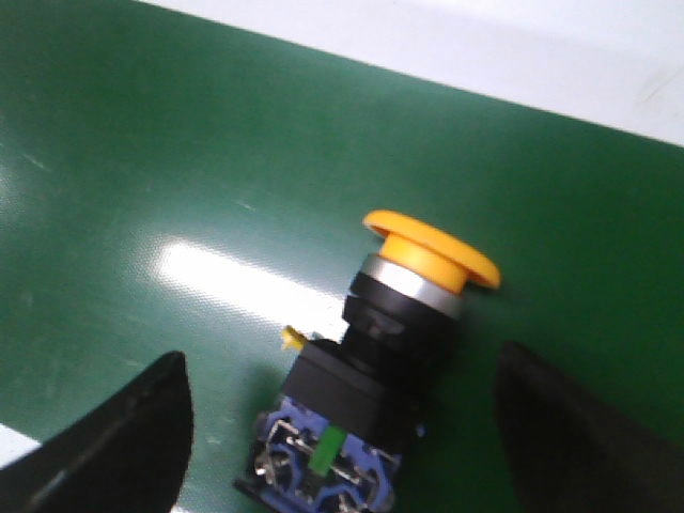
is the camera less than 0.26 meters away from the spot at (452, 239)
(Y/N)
Y
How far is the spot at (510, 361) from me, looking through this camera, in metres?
0.105
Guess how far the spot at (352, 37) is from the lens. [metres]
0.200
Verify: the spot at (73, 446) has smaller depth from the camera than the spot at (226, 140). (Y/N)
Y
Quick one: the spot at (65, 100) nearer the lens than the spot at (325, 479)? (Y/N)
N
